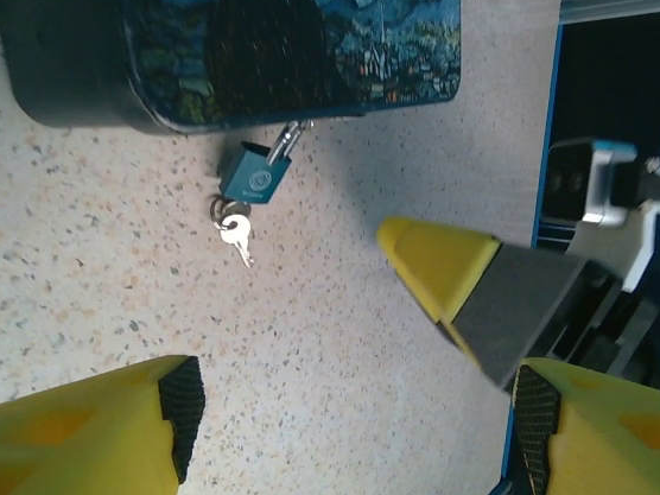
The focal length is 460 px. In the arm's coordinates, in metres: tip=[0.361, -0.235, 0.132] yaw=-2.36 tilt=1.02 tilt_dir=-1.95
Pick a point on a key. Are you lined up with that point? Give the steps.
Key: pixel (234, 228)
Spot straight below the gripper: (72, 285)
Error right in the image ≈ 0.068 m
Error up in the image ≈ 0.012 m
Image right, in the arm's axes = (cos(yaw), sin(yaw)) = (cos(-2.36), sin(-2.36)) = (-0.710, -0.704)
Image up, in the arm's axes = (-sin(yaw), cos(yaw)) = (0.704, -0.710)
Move = error right × image right + error up × image up = 0.068 × (-0.710, -0.704) + 0.012 × (0.704, -0.710) = (-0.040, -0.056) m
Goal = tip + move = (0.361, -0.235) + (-0.040, -0.056) = (0.321, -0.291) m
Distance to move = √((-0.040)² + (-0.056)²) = 0.069 m
Lined up (within 0.02 m)? 0.069 ≥ 0.02, so no
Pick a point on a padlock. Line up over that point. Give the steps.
Padlock: pixel (252, 176)
Spot straight below the gripper: (72, 285)
Error right in the image ≈ 0.065 m
Error up in the image ≈ 0.036 m
Image right, in the arm's axes = (cos(yaw), sin(yaw)) = (cos(-2.36), sin(-2.36)) = (-0.710, -0.704)
Image up, in the arm's axes = (-sin(yaw), cos(yaw)) = (0.704, -0.710)
Move = error right × image right + error up × image up = 0.065 × (-0.710, -0.704) + 0.036 × (0.704, -0.710) = (-0.021, -0.071) m
Goal = tip + move = (0.361, -0.235) + (-0.021, -0.071) = (0.340, -0.306) m
Distance to move = √((-0.021)² + (-0.071)²) = 0.074 m
Lined up before moving (within 0.02 m)? 0.074 ≥ 0.02, so no
